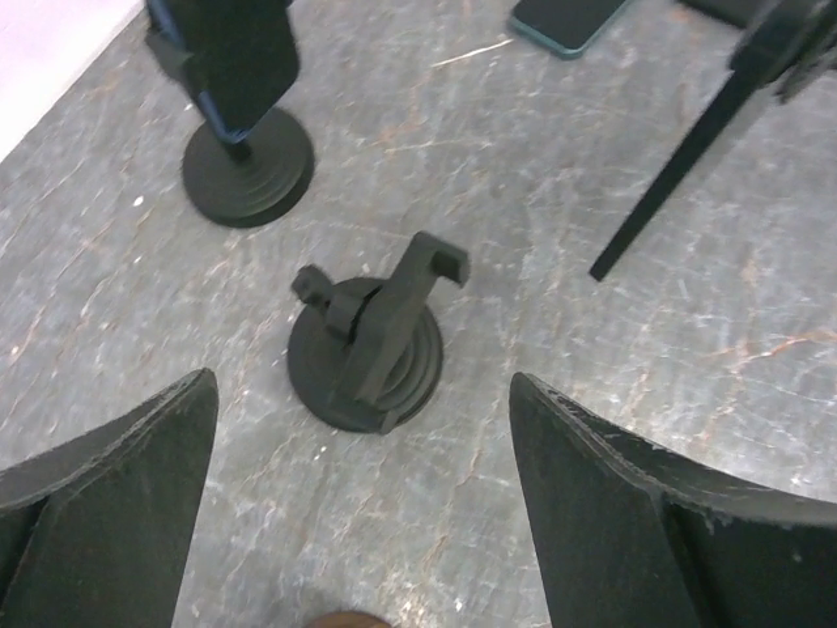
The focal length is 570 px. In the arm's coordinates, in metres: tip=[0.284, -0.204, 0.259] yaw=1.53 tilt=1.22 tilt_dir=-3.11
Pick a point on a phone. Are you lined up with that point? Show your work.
Phone: at (573, 32)
Where the gripper would land if lowered straight down: (437, 460)
Offset right in the image ≈ 0.126 m
Offset up in the image ≈ 0.332 m
Image right, in the arm's axes = (cos(yaw), sin(yaw)) = (cos(1.53), sin(1.53)) = (0.041, 0.999)
Image up, in the arm's axes = (-sin(yaw), cos(yaw)) = (-0.999, 0.041)
Move = offset right * image right + offset up * image up = 0.126 * (0.041, 0.999) + 0.332 * (-0.999, 0.041) = (-0.327, 0.139) m
Goal = tip + move = (0.284, -0.204) + (-0.327, 0.139) = (-0.043, -0.065) m
Distance to move = sqrt((-0.327)^2 + 0.139^2) = 0.355 m
Lined up (within 0.02 m)? 0.355 >= 0.02, so no
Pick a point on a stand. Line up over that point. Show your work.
Stand: at (365, 349)
Where the gripper would land if lowered straight down: (437, 460)
Offset right in the image ≈ -0.010 m
Offset up in the image ≈ 0.025 m
Image right, in the arm's axes = (cos(yaw), sin(yaw)) = (cos(1.53), sin(1.53)) = (0.041, 0.999)
Image up, in the arm's axes = (-sin(yaw), cos(yaw)) = (-0.999, 0.041)
Move = offset right * image right + offset up * image up = -0.010 * (0.041, 0.999) + 0.025 * (-0.999, 0.041) = (-0.025, -0.009) m
Goal = tip + move = (0.284, -0.204) + (-0.025, -0.009) = (0.259, -0.213) m
Distance to move = sqrt((-0.025)^2 + (-0.009)^2) = 0.027 m
Lined up to begin with (within 0.02 m)? 0.027 >= 0.02, so no
